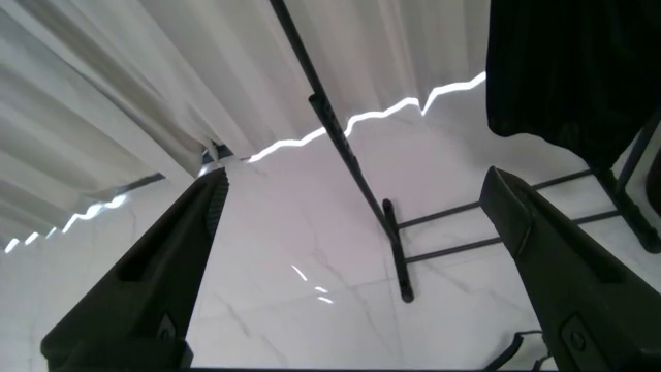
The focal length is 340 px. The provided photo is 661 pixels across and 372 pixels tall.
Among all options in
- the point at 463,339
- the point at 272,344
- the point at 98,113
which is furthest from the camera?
the point at 98,113

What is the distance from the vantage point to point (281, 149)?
1774 mm

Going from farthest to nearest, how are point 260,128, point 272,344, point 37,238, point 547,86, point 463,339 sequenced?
point 37,238 → point 260,128 → point 272,344 → point 463,339 → point 547,86

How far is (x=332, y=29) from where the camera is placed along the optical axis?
134.1 centimetres

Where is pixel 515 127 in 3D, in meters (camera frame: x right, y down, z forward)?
(0.487, -0.157, 0.870)

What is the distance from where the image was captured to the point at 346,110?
5.447 ft

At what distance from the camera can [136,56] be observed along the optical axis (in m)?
1.30

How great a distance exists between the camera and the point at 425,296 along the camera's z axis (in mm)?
1127

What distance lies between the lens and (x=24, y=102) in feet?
4.70

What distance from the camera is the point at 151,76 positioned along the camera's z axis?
1394 mm

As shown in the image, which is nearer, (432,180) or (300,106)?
(432,180)

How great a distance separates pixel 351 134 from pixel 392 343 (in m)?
0.96

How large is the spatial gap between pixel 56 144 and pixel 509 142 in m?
2.08

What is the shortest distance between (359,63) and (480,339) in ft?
3.78

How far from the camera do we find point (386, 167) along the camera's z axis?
4.861ft

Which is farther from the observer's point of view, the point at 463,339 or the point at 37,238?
the point at 37,238

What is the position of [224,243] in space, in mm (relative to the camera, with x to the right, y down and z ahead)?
(-485, 258, 1563)

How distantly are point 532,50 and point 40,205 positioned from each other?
2.50 meters

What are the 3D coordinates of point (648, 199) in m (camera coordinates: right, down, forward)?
(0.988, 0.037, 1.030)

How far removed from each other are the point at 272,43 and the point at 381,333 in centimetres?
116.2

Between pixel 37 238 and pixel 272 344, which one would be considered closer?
pixel 272 344

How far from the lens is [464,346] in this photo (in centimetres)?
100.8

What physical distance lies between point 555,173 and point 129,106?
5.694ft
